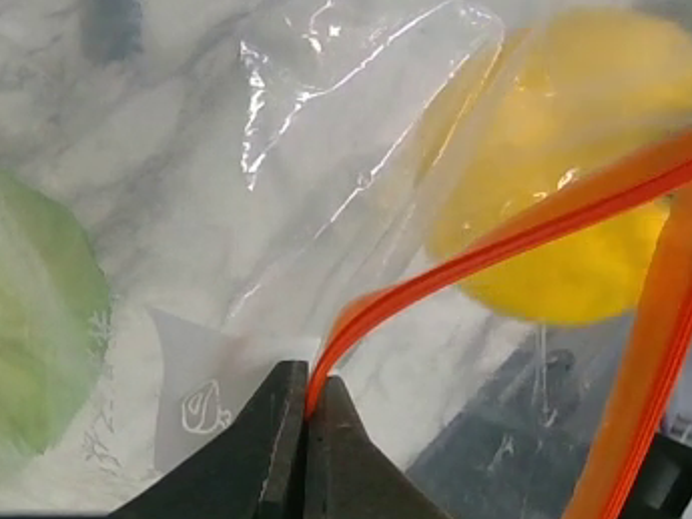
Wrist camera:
| greater camera distance (the spot at x=247, y=31, the spot at x=388, y=471) | The spot at x=247, y=31 |
| the spot at x=301, y=383 camera range | 0.132 metres |
| extra camera distance the spot at x=352, y=87 compared to the spot at x=85, y=101 | 0.106 metres |
| the spot at x=566, y=369 z-depth | 0.647 metres |
| the spot at x=362, y=31 depth estimate | 0.412 metres |
| distance from the spot at x=247, y=31 to the spot at x=566, y=369 | 0.415 metres |
